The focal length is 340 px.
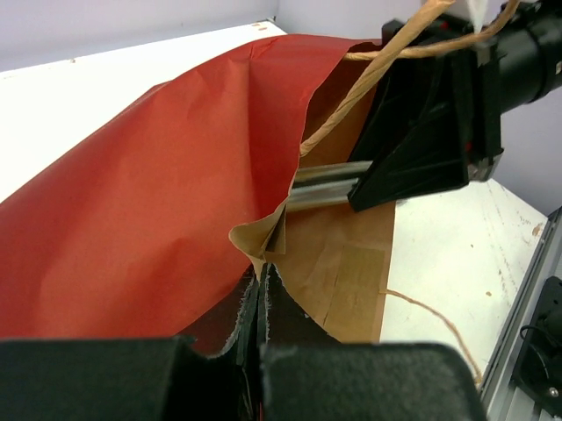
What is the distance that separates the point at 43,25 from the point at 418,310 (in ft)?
2.11

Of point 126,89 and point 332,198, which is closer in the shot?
point 332,198

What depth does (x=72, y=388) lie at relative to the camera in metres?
0.03

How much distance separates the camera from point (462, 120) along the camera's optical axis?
20.1cm

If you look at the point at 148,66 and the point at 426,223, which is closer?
the point at 426,223

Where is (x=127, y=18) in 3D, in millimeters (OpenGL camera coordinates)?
(-268, 328, -570)

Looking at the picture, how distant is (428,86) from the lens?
192 millimetres

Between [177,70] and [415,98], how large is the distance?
479mm

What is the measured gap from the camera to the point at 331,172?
24.0 cm

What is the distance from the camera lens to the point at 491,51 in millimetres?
176

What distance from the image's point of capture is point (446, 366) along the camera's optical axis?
3.3 centimetres

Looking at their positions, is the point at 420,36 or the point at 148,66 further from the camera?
the point at 148,66

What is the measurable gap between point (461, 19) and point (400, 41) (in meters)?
0.05

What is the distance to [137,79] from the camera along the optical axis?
0.53m

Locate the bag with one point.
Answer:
(158, 192)

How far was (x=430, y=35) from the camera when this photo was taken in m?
0.19

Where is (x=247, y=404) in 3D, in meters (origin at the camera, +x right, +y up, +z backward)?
(-0.008, -0.037, -0.065)

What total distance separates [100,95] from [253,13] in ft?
1.44
